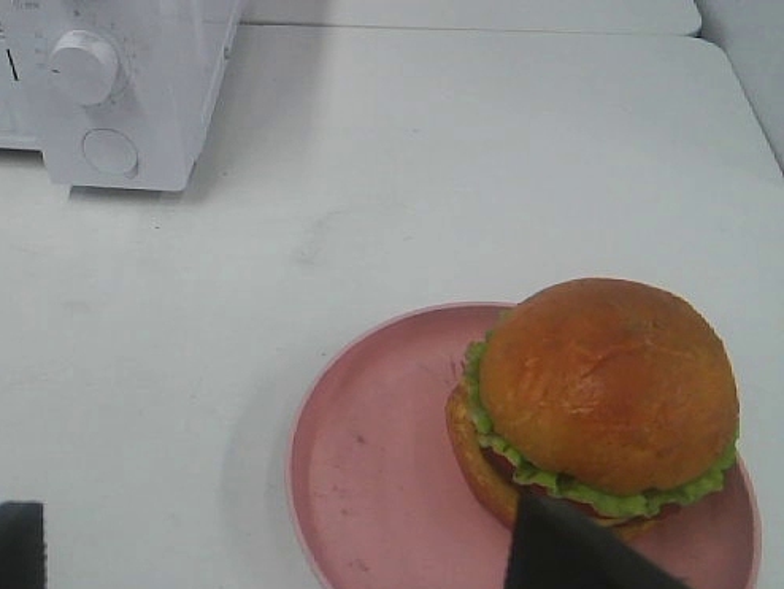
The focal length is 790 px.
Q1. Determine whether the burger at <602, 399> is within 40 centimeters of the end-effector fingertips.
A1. Yes.

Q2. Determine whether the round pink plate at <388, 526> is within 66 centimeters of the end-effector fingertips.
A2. Yes.

